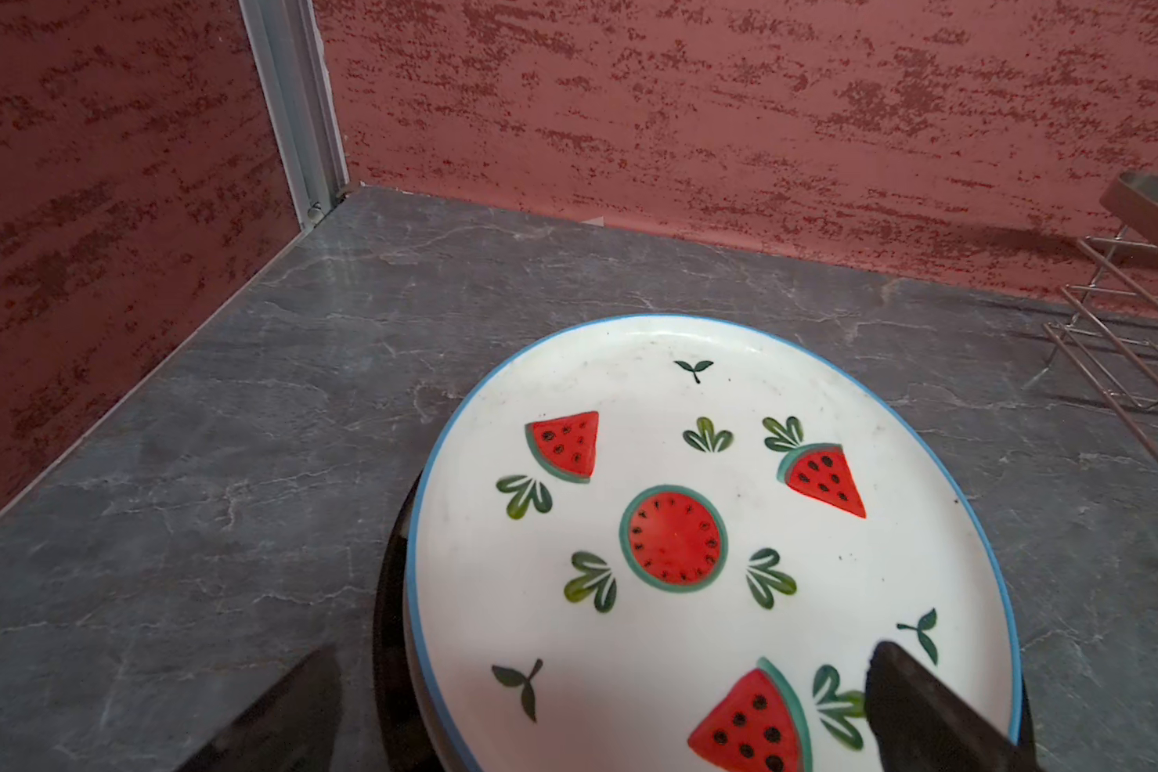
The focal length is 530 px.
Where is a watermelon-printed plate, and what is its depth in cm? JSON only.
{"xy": [684, 518], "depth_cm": 20.2}
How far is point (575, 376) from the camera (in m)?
0.241
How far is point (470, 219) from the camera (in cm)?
40.8
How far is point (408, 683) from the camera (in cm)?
15.5
